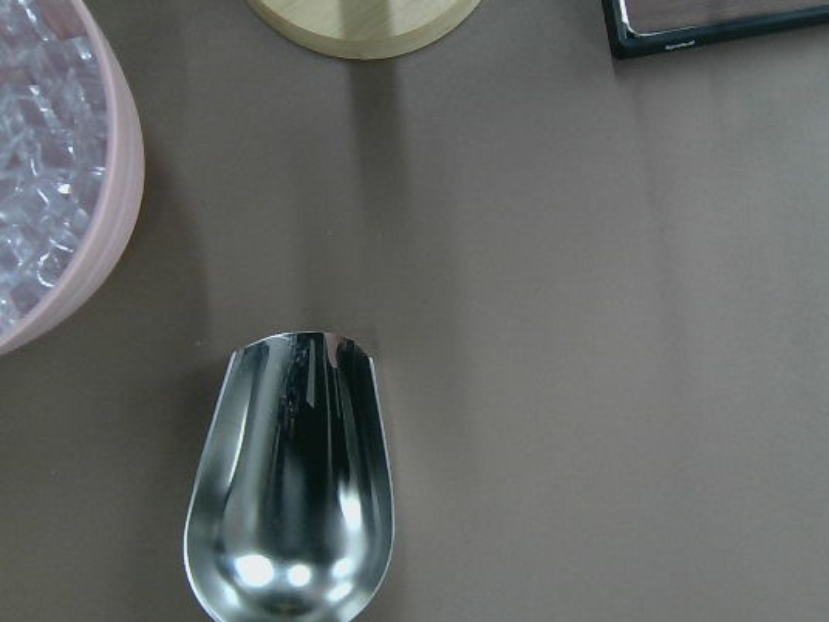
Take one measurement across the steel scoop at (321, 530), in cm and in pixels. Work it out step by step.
Physical size: about 9.9 cm
Opposite edges: (191, 503), (394, 545)
Size in the image = sqrt((394 - 191)^2 + (545 - 503)^2) = 207 px
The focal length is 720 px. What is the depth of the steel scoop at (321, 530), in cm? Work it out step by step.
Distance = focal length * physical size / size in the image = 720 * 9.9 / 207 = 34.4 cm
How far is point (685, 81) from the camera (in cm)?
39.2
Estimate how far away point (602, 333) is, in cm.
38.8
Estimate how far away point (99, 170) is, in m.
0.320
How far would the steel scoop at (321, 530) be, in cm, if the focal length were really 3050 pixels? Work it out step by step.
Distance = focal length * physical size / size in the image = 3050 * 9.9 / 207 = 145.9 cm
